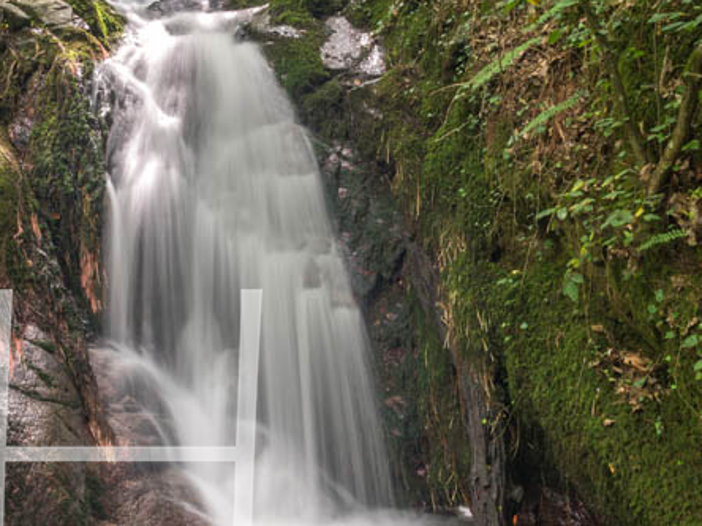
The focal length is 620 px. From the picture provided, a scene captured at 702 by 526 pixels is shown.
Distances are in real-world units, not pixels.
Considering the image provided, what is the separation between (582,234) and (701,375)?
37.0 inches

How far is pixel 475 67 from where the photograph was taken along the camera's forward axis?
15.5 feet

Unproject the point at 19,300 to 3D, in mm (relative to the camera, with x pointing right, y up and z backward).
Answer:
(-2503, -287, -4348)

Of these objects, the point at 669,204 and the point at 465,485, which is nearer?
the point at 669,204

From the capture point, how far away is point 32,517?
3.64 meters

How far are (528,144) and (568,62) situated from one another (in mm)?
528

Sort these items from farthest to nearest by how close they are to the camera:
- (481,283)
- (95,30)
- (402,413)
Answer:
(95,30), (402,413), (481,283)

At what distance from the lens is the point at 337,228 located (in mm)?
5987

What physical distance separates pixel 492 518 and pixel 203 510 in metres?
2.18

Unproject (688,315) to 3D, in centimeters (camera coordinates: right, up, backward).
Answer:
(156, -25, -318)

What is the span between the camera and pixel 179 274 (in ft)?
19.2

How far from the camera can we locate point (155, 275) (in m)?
5.78

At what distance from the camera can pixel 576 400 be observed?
151 inches

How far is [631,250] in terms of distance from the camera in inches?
134

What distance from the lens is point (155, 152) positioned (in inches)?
245

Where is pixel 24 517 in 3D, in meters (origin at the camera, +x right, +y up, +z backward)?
(-2.05, -1.60, -3.61)

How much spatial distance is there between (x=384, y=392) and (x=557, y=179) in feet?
8.01

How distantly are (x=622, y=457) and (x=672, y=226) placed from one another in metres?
1.31

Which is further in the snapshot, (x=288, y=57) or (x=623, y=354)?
(x=288, y=57)

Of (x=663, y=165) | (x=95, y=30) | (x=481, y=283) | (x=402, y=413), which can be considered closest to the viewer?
(x=663, y=165)

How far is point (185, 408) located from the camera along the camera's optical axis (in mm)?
5327

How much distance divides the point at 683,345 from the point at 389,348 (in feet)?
8.83

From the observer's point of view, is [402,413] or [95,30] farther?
[95,30]
